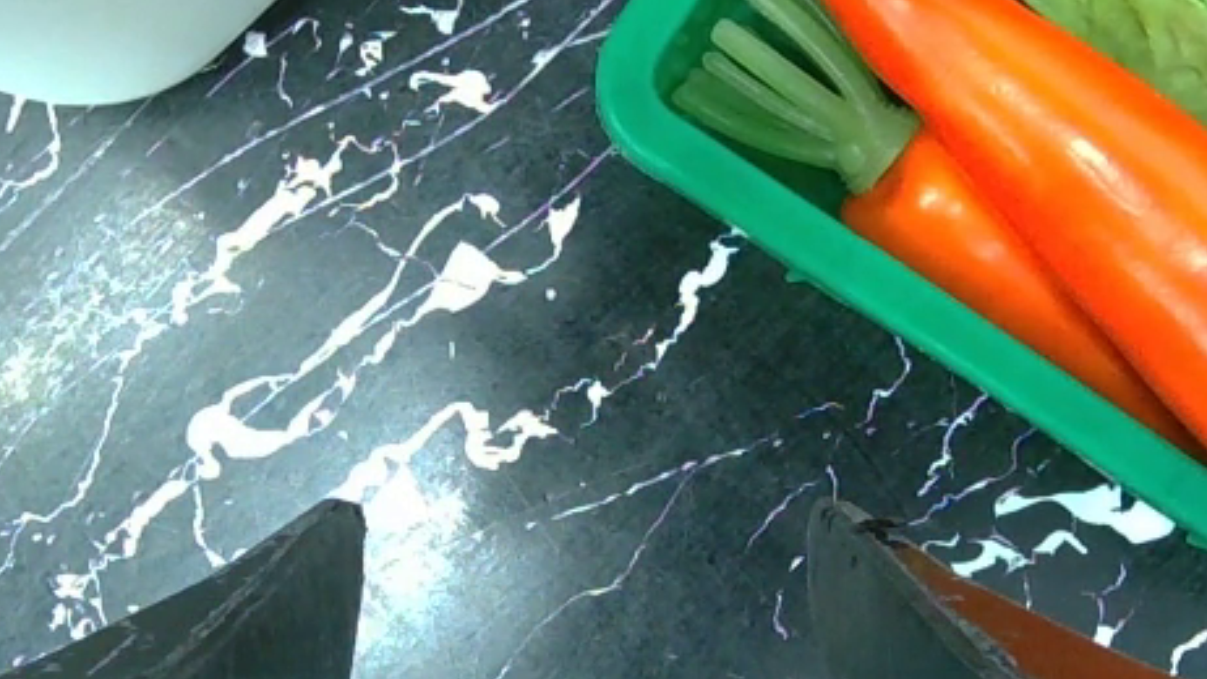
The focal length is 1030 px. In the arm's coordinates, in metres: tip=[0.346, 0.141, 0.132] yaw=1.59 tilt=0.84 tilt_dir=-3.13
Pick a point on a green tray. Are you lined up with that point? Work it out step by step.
Green tray: at (779, 205)
Spot straight below the gripper: (591, 458)
Offset right in the picture ≈ 0.038 m
Offset up in the picture ≈ 0.056 m
Picture right, in the arm's axes = (cos(yaw), sin(yaw)) = (cos(1.59), sin(1.59)) = (-0.019, 1.000)
Picture up, in the arm's axes = (-sin(yaw), cos(yaw)) = (-1.000, -0.019)
Move = offset right × picture right + offset up × picture up = 0.038 × (-0.019, 1.000) + 0.056 × (-1.000, -0.019) = (-0.057, 0.037) m
New position = tip + move = (0.346, 0.141) + (-0.057, 0.037) = (0.289, 0.178) m
Length of the move = √((-0.057)² + 0.037²) = 0.068 m
Lined up (within 0.02 m)? 0.068 ≥ 0.02, so no
